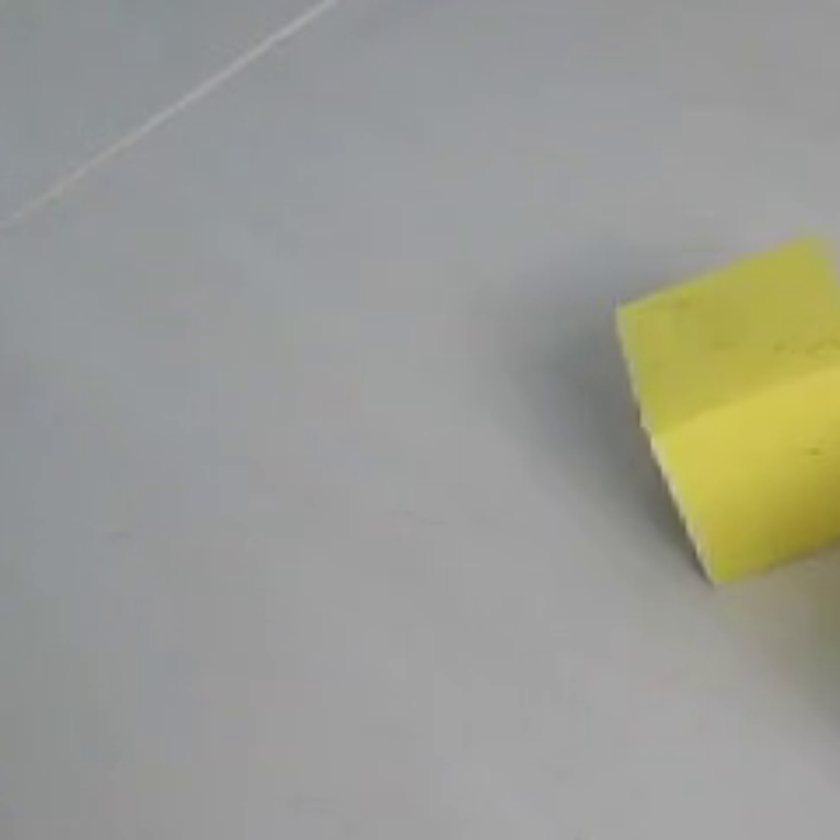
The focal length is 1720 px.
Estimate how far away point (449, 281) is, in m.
0.645
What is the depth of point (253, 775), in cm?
50.9
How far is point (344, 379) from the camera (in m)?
0.627
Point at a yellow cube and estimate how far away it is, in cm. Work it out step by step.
Position in the image: (768, 418)
Edges: (713, 274), (818, 549)
Size in pixels = sqrt((818 - 713)**2 + (549 - 274)**2) = 294 px
Actual size ~ 8.2 cm
Distance = focal length * actual size / size in pixels = 1720 * 8.2 / 294 = 48.0 cm
